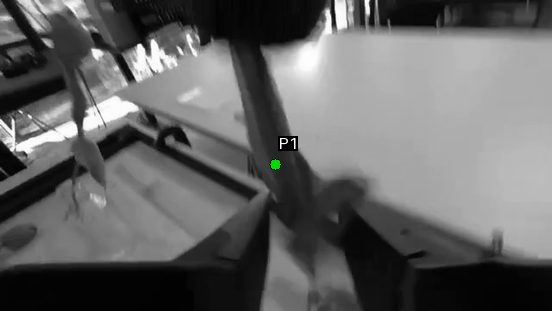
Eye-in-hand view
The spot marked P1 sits 2 cm from the gripper's fingertips.
